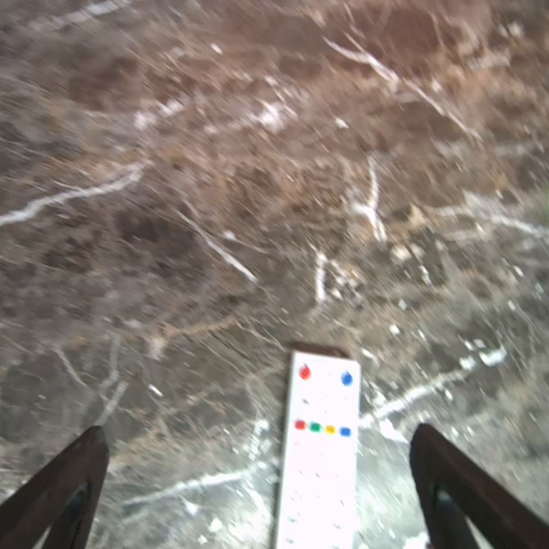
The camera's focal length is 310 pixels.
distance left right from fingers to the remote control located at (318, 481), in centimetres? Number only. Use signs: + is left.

-4.4

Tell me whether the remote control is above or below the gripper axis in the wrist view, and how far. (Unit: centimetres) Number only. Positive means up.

-12.9

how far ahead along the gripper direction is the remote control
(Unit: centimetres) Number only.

6.4

